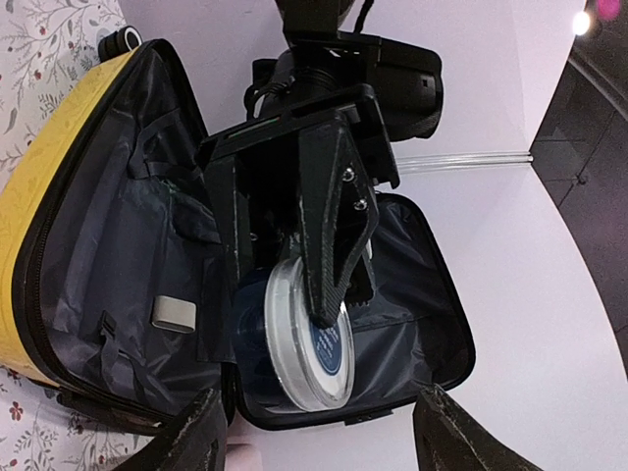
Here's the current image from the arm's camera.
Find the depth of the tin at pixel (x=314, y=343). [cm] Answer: I'd say 11.1 centimetres.
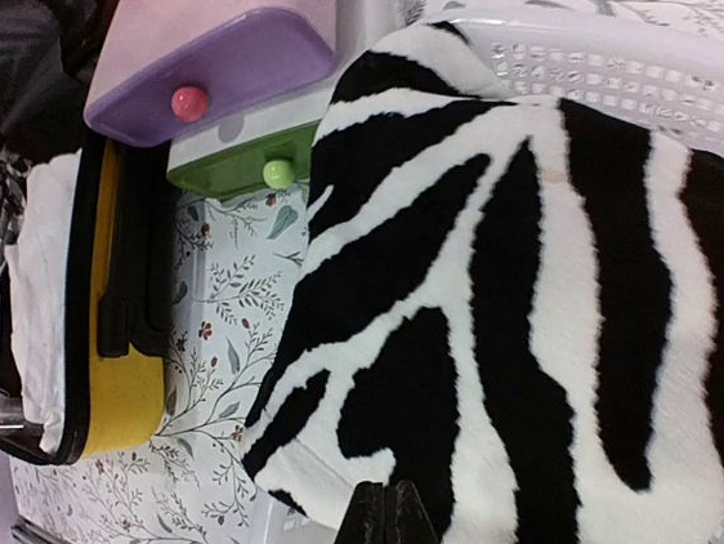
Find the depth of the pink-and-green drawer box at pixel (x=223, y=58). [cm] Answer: I'd say 22.8 centimetres.
